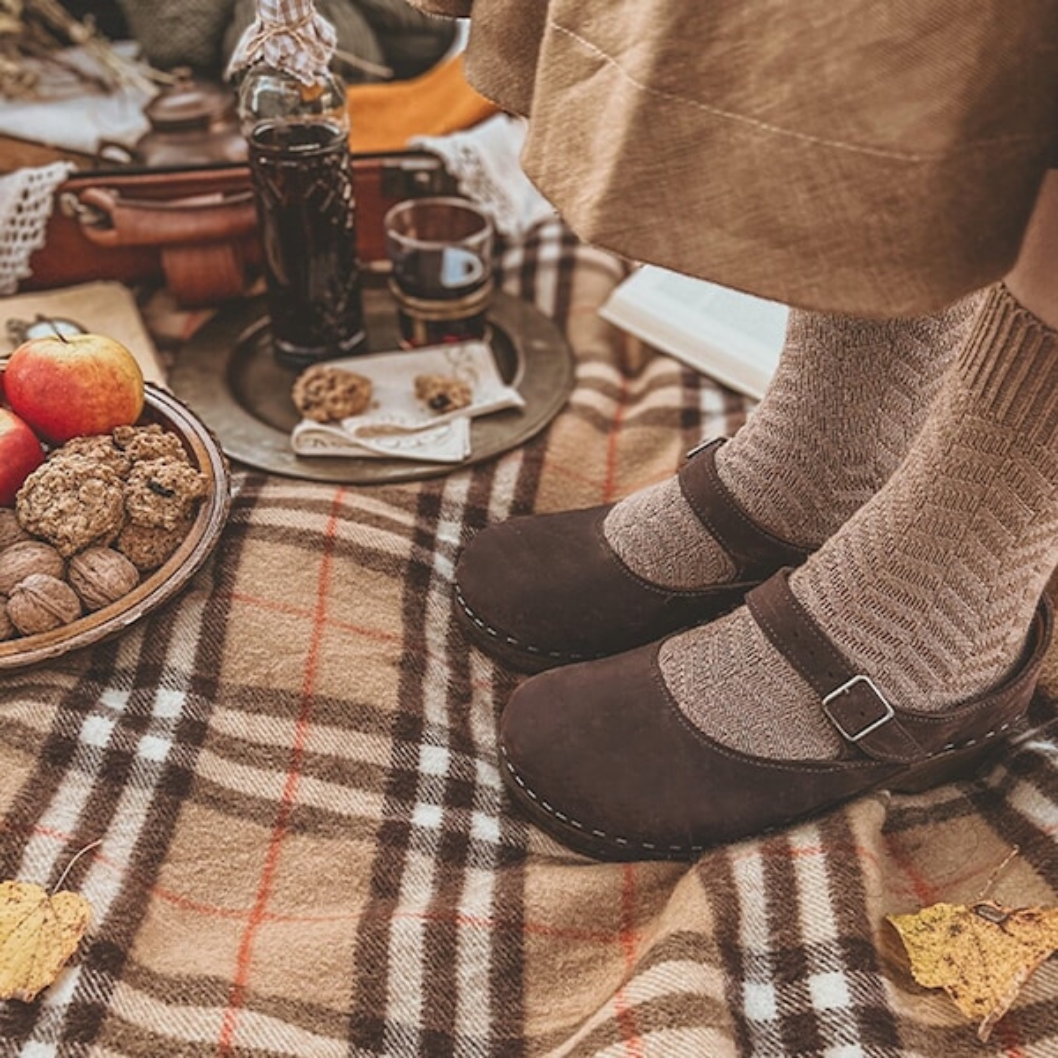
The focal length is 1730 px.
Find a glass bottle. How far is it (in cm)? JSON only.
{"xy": [305, 212], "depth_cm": 116.7}
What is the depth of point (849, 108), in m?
0.72
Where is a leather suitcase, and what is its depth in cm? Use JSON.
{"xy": [200, 223], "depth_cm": 124.8}
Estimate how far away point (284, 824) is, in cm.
95.8
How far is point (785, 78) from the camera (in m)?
0.73
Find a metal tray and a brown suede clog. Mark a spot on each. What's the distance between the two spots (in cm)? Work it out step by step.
Metal tray: pixel (272, 413), depth ≈ 119.4 cm
Brown suede clog: pixel (711, 789), depth ≈ 92.8 cm
Gap across the image ≈ 35.1 cm
Depth gap = 119.4 - 92.8 = 26.6 cm
Distance = sqrt(gap across the image^2 + depth gap^2) = sqrt(35.1^2 + 26.6^2) = 44.0 cm
